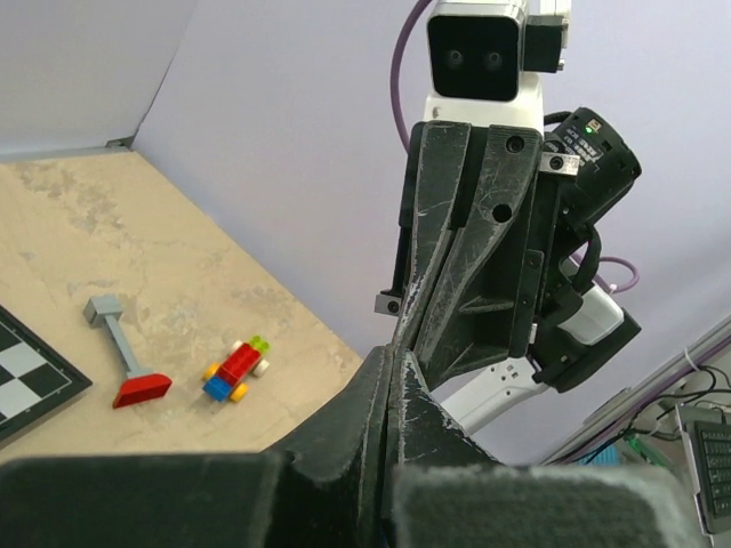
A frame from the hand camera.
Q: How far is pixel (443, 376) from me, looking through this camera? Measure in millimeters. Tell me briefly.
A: Pixel (443, 376) lies at roughly 178 millimeters from the camera.
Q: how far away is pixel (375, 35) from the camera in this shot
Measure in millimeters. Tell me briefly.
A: Pixel (375, 35) has a depth from the camera of 805 millimeters.
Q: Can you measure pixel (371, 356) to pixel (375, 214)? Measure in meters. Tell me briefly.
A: Between pixel (371, 356) and pixel (375, 214), the distance is 0.766 meters.
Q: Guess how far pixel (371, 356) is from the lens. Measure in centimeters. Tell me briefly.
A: The z-distance from the camera to pixel (371, 356) is 13.4 centimeters.
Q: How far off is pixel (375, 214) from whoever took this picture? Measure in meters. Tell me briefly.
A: Pixel (375, 214) sits 0.889 meters from the camera.
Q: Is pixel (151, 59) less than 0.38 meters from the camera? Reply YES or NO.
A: NO
